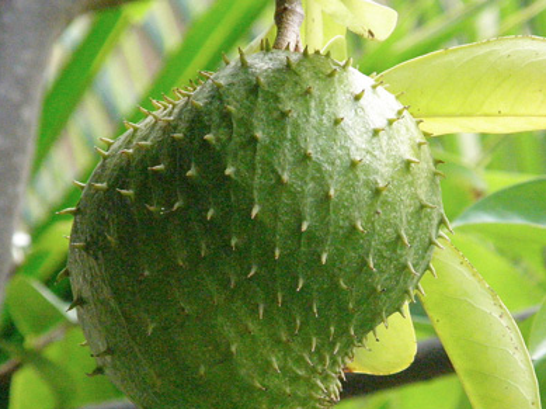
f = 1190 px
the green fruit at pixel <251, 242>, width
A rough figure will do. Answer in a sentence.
The real width of the green fruit at pixel <251, 242> is roughly 150 mm.
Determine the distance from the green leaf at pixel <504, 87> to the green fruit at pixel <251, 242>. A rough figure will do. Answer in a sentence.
The 3D distance between the green leaf at pixel <504, 87> and the green fruit at pixel <251, 242> comes to 130 mm.
